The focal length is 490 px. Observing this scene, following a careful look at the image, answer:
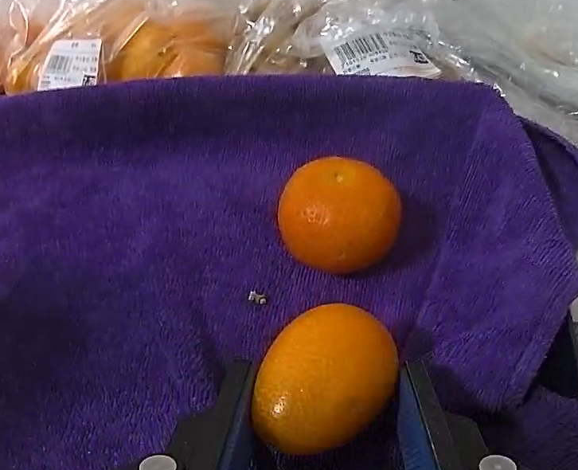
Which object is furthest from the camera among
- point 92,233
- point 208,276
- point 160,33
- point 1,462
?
point 160,33

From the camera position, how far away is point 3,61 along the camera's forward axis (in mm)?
288

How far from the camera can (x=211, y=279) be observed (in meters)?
0.164

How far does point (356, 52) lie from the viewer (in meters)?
0.210

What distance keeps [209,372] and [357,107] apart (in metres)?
0.115

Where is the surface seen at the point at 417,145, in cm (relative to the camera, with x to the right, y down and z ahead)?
(4.9, -3.5, 18.3)

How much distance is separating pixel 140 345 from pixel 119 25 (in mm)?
202

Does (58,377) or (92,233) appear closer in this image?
(58,377)

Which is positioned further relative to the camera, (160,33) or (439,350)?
(160,33)

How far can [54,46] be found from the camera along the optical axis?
271 mm

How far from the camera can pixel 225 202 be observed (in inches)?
7.48

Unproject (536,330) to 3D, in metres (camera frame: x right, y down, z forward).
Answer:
(0.061, 0.023, 0.109)

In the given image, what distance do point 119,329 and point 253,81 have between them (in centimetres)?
11.1

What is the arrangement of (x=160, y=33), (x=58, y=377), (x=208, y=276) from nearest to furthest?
(x=58, y=377)
(x=208, y=276)
(x=160, y=33)

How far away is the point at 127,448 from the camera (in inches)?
4.87

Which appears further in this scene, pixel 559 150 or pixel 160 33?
pixel 160 33

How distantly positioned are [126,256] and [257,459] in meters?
0.093

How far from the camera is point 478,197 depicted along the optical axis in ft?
0.525

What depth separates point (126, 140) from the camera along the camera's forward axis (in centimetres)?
21.4

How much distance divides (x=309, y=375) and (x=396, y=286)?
0.203 ft

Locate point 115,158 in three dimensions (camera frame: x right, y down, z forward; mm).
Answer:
(-80, -35, 216)

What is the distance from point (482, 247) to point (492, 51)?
0.113m

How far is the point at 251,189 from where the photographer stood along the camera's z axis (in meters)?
0.192
